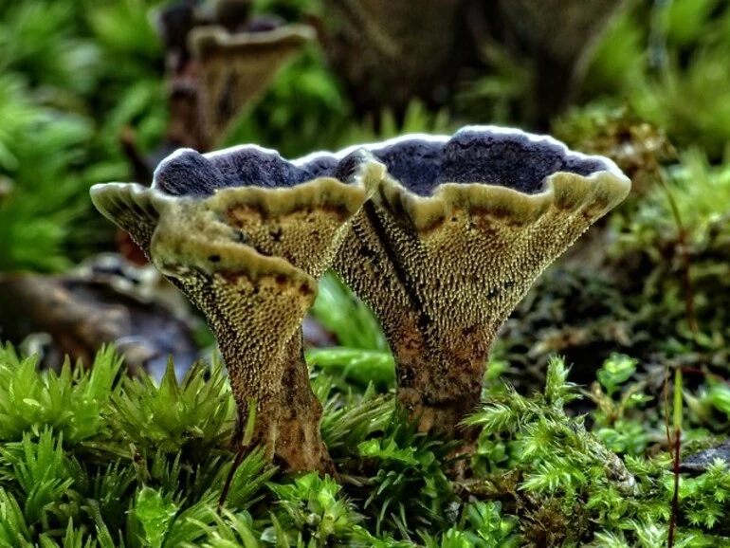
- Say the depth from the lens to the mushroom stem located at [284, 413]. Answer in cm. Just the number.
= 17.8
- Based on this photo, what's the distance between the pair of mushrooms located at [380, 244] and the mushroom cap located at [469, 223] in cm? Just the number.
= 1.7
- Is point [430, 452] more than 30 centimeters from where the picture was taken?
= no
